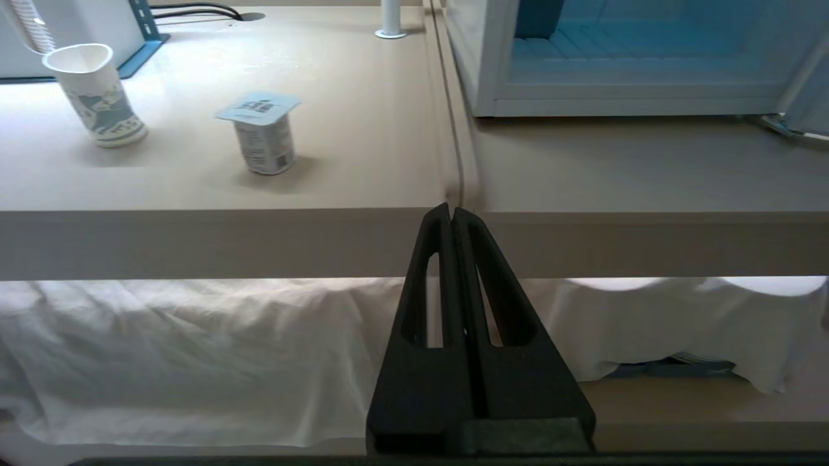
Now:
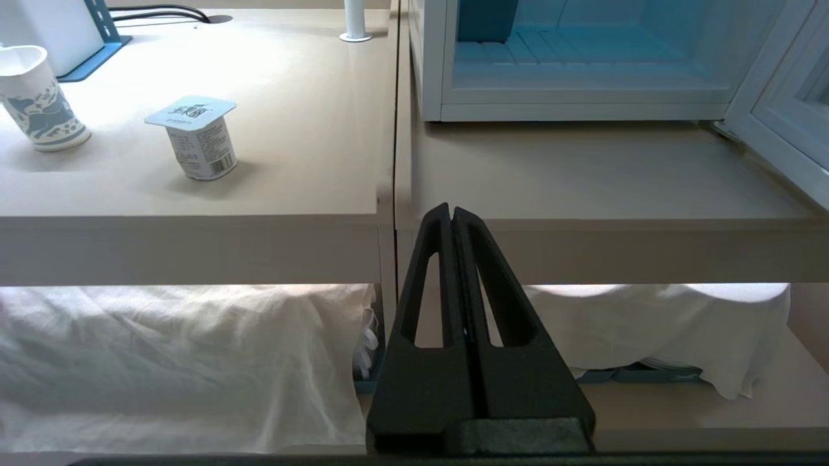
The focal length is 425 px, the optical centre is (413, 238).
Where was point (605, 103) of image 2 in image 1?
[656, 98]
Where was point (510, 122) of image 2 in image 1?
[558, 117]
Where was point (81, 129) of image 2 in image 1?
[141, 126]
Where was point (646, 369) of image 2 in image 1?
[678, 364]
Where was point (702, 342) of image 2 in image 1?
[737, 337]
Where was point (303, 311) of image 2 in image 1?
[343, 306]
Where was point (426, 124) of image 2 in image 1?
[476, 120]
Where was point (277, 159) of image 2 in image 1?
[336, 154]
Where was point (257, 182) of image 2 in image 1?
[321, 177]
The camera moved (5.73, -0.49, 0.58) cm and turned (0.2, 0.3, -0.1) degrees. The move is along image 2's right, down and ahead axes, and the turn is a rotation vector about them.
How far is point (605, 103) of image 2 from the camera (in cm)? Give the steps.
Match in image 1: (656, 98)
Lens distortion: small
Without the rotation = (656, 98) rotated by (-0.2, -0.3, 0.1) degrees = (653, 100)
Shift in x = 653 - 605 = 48 px
Pixels from centre = 653 - 413 = 240 px
Depth = (focal length × move right - pixels from centre × move ahead) / shift = (425 × 5.73 - 240 × 0.58) / 48 = (2435.25 - 139.2) / 48 = 2296.05 / 48 = 47.8 cm
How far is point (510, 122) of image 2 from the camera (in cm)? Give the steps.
Match in image 1: (558, 117)
Lens distortion: small
Without the rotation = (558, 117) rotated by (-0.2, -0.3, 0.1) degrees = (556, 119)
Shift in x = 556 - 510 = 46 px
Pixels from centre = 556 - 413 = 143 px
Depth = (focal length × move right - pixels from centre × move ahead) / shift = (425 × 5.73 - 143 × 0.58) / 46 = (2435.25 - 82.94) / 46 = 2352.31 / 46 = 51.1 cm
